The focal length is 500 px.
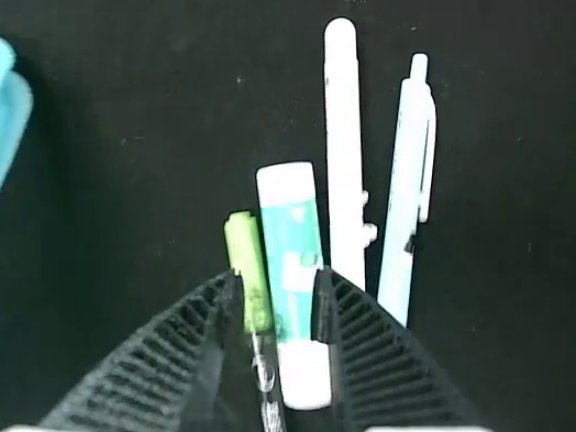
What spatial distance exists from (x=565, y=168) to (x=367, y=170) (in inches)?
2.83

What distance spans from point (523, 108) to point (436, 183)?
42mm

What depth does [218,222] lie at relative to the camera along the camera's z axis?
0.190 metres

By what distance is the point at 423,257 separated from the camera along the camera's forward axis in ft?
0.616

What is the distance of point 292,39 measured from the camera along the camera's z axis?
0.191 meters

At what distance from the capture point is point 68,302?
192 mm

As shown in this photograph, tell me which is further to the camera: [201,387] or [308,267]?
[308,267]

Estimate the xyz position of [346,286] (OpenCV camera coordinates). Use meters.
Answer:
(0.014, 0.017, 0.123)

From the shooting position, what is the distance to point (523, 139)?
187 mm

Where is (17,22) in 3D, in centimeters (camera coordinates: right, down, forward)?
(-10.5, -7.5, 19.4)

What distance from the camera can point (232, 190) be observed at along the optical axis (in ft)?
0.625

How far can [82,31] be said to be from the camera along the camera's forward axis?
0.193 meters

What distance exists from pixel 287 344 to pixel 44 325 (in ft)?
0.313

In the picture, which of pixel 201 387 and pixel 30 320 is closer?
pixel 201 387

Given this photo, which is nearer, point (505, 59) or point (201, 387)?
point (201, 387)

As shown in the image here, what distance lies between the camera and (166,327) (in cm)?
10.7

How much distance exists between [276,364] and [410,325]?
0.052 metres

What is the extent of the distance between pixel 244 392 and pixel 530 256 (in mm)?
117

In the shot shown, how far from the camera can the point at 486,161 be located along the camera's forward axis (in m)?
0.187

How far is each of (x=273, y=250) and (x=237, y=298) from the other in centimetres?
5.4

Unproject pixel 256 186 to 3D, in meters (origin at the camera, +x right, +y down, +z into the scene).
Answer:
(-0.012, -0.011, 0.190)
